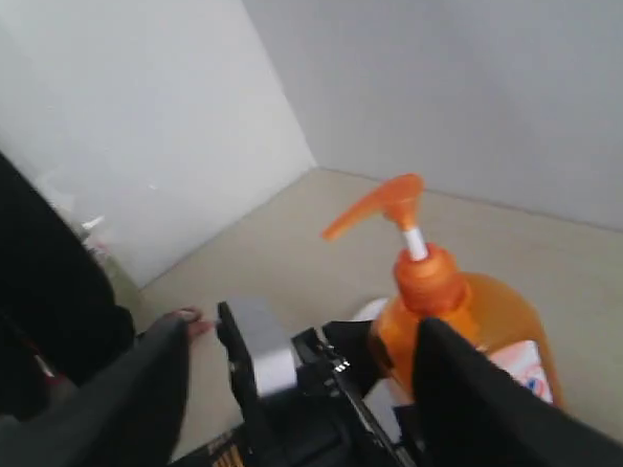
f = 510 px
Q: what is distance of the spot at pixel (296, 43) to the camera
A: 84.2 centimeters
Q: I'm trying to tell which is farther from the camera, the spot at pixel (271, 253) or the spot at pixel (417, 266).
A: The spot at pixel (271, 253)
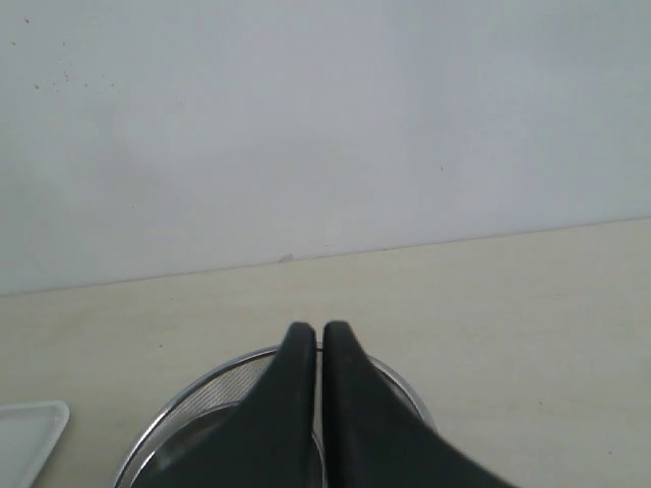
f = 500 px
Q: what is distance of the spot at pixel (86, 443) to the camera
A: 46.8 centimeters
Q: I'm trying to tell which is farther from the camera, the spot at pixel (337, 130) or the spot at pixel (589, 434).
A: The spot at pixel (337, 130)
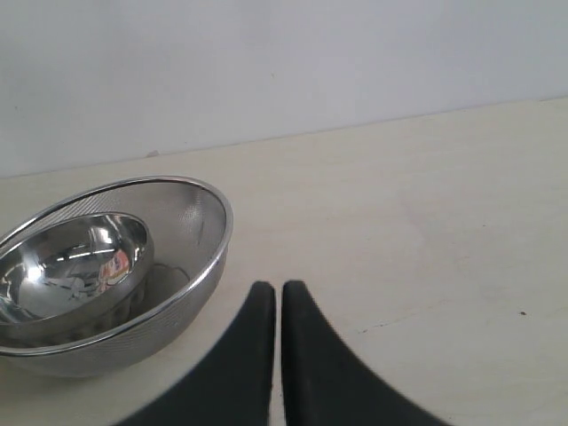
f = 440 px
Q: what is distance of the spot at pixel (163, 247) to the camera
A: 43.9 centimeters
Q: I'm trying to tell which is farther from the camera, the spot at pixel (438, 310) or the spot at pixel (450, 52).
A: The spot at pixel (450, 52)
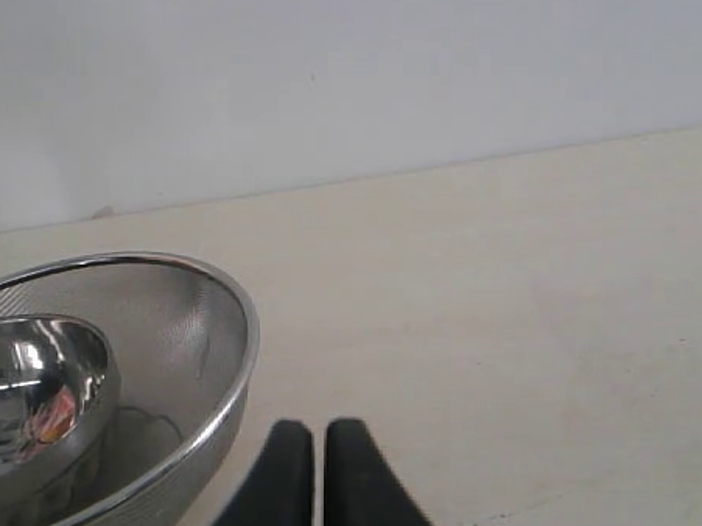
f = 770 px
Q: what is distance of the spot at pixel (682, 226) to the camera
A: 54.3 centimeters
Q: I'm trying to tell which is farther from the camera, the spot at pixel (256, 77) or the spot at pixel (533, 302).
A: The spot at pixel (256, 77)
